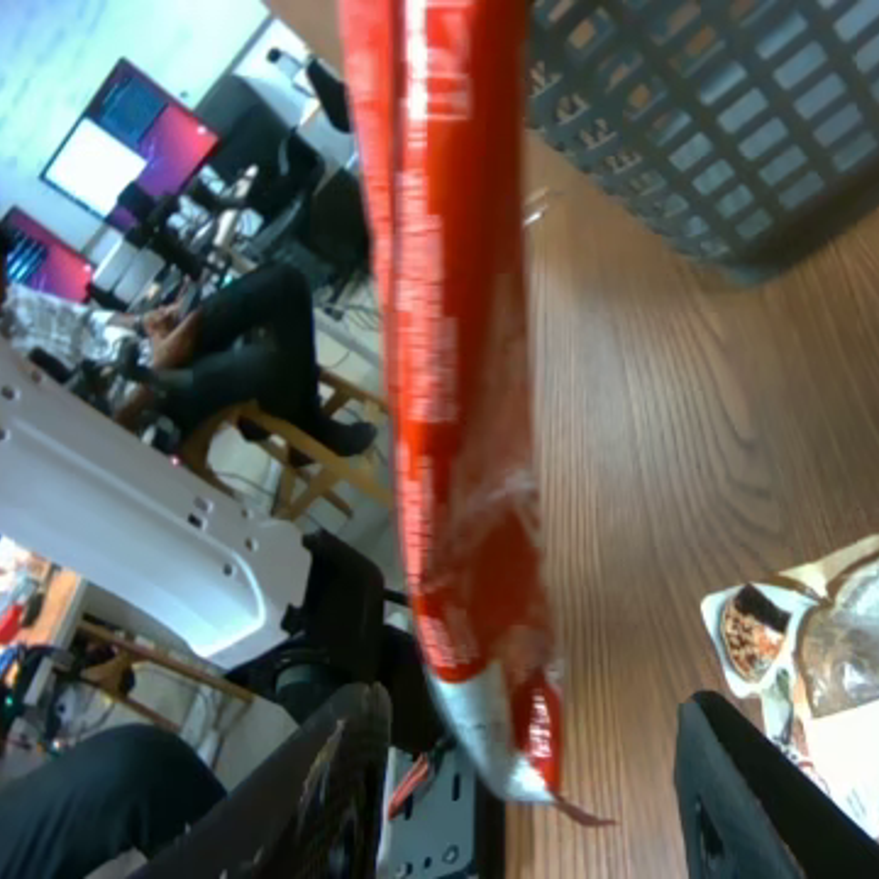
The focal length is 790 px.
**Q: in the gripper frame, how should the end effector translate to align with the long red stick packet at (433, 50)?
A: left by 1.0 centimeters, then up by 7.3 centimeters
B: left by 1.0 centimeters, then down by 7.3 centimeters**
A: left by 1.0 centimeters, then up by 7.3 centimeters

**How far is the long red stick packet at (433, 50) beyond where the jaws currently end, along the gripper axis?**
1.6 centimeters

